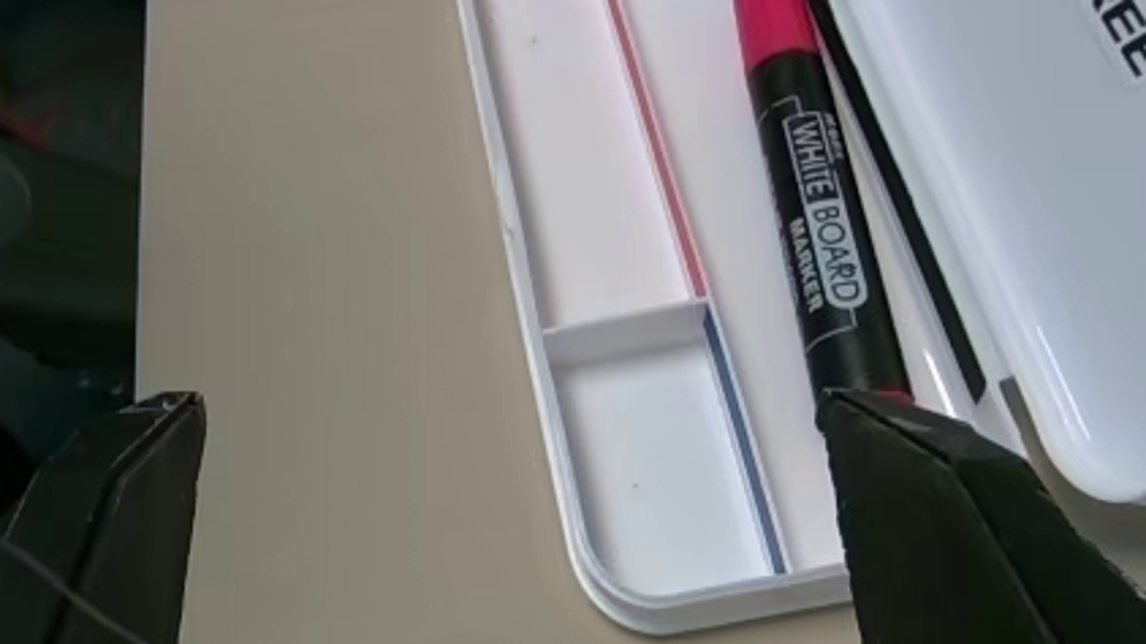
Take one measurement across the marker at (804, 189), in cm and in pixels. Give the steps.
Real size ≈ 1.6 cm
Edges: (776, 197), (852, 178)
Size in pixels = √((852 - 776)² + (197 - 178)²) = 78 px
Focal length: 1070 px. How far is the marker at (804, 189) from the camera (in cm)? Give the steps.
Distance = focal length × real size / size in pixels = 1070 × 1.6 / 78 = 21.9 cm
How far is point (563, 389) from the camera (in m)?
0.232
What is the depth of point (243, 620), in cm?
22.3
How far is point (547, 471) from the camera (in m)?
0.226
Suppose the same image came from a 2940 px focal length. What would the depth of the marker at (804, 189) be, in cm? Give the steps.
Distance = focal length × real size / size in pixels = 2940 × 1.6 / 78 = 60.3 cm
